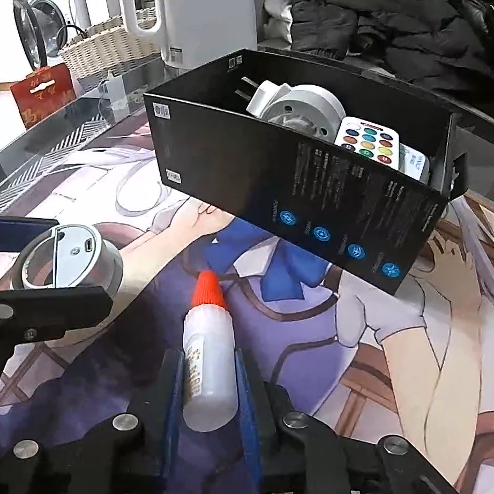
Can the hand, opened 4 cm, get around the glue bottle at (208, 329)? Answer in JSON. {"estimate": true}
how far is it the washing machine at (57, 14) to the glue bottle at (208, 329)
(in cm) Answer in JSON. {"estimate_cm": 161.1}
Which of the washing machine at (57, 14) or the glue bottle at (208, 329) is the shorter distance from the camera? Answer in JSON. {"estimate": "glue bottle"}
